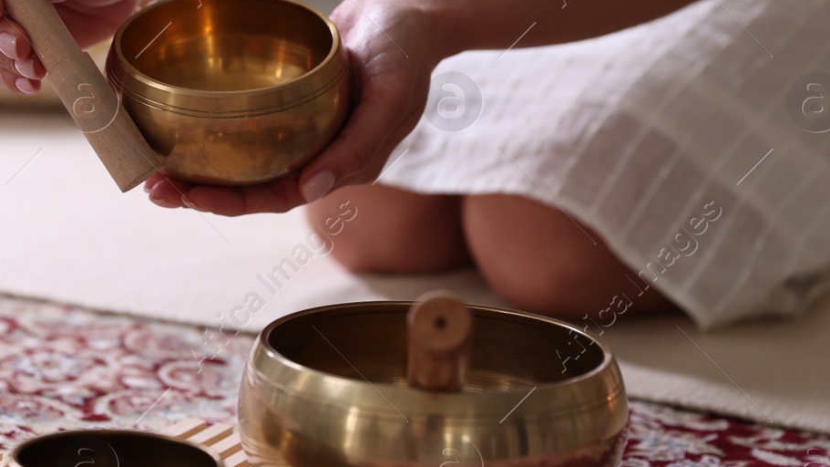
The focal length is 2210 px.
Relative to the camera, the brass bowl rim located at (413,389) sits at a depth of 93.4 centimeters.
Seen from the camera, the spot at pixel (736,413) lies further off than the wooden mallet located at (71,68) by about 23.2 centimeters.
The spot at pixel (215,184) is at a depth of 114.3 centimeters.
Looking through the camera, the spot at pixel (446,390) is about 93.4 centimeters away.
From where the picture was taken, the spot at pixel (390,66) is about 114.3 centimeters away.
